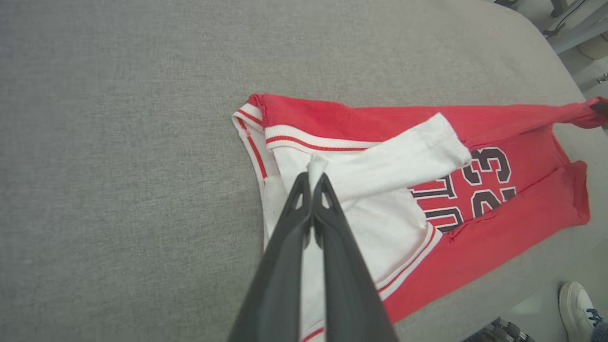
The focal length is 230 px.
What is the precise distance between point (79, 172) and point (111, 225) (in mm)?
42

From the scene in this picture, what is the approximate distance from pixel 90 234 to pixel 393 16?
0.378 metres

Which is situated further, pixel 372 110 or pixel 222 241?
pixel 372 110

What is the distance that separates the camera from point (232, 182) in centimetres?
17.0

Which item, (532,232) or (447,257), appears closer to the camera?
(447,257)

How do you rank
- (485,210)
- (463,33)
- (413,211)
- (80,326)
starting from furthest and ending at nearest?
(463,33), (485,210), (413,211), (80,326)

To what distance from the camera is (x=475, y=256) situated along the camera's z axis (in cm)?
21.8

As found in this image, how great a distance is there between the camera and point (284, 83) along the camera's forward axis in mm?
208

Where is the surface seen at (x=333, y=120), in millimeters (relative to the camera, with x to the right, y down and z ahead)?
(27, -38, 204)

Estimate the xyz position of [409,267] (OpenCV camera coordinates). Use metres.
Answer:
(0.088, 0.087, 0.190)

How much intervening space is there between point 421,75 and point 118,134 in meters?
0.301

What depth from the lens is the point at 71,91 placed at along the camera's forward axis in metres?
0.157

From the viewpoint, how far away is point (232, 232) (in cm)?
16.1

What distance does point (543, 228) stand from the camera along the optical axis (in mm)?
260

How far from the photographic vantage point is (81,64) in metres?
0.165

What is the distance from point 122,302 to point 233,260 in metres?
0.068

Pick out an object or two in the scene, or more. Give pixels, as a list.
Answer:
- white shoe [576,304]

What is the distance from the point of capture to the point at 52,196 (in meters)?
0.136
